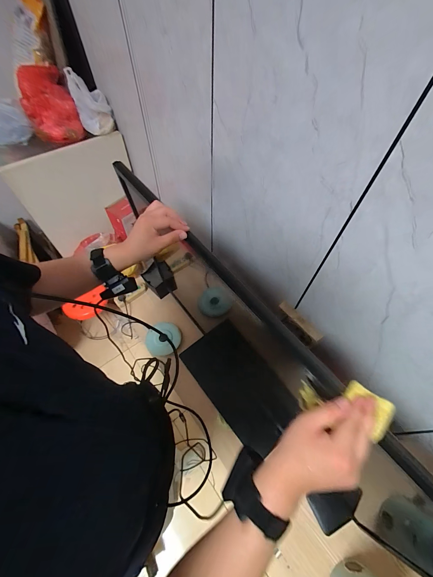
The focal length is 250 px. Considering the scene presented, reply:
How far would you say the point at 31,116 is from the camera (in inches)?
43.74

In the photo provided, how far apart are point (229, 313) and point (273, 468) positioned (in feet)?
2.725

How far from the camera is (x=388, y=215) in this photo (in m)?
0.390

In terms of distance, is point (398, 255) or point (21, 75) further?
point (21, 75)

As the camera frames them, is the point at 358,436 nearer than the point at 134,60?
Yes

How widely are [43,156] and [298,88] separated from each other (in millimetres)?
1255

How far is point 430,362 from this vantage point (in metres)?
0.470

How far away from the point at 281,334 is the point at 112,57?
1.286 m

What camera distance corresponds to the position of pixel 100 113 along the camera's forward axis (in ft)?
3.724

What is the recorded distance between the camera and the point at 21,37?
1.103m

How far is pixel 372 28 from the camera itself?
0.988 ft

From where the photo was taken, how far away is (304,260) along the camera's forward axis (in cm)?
60.7

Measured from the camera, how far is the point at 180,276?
4.320 ft

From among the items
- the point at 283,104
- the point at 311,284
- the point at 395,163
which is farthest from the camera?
the point at 311,284

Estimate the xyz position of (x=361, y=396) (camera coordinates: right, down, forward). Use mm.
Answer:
(192, 142, 325)

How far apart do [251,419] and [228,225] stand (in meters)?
0.713

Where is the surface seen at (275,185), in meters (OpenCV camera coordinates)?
(0.130, -0.229, 0.546)

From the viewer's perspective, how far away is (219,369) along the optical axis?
1.043 meters

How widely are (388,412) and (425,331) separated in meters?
0.222

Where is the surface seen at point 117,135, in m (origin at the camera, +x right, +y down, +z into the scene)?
(-0.483, -0.749, 1.206)

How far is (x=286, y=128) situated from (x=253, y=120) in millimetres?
106

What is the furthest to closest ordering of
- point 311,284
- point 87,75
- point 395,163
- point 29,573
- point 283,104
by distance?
point 87,75 → point 311,284 → point 283,104 → point 395,163 → point 29,573

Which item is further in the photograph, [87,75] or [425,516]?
[87,75]
